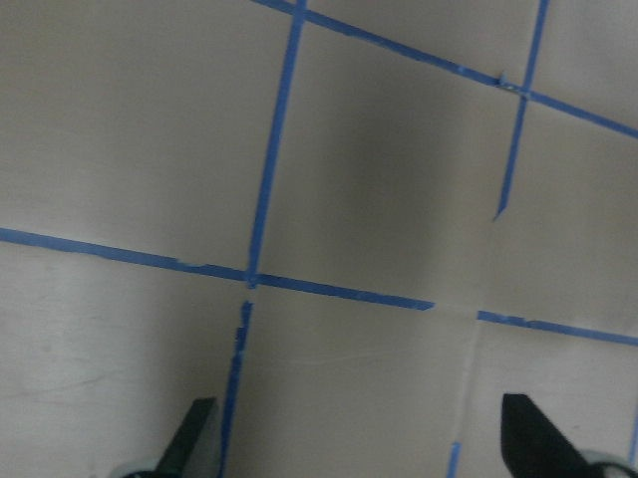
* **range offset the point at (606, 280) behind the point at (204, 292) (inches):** 4.9
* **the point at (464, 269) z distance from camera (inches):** 18.7
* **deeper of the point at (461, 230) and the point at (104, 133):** point at (461, 230)
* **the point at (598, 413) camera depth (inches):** 21.2
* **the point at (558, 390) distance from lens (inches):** 20.4
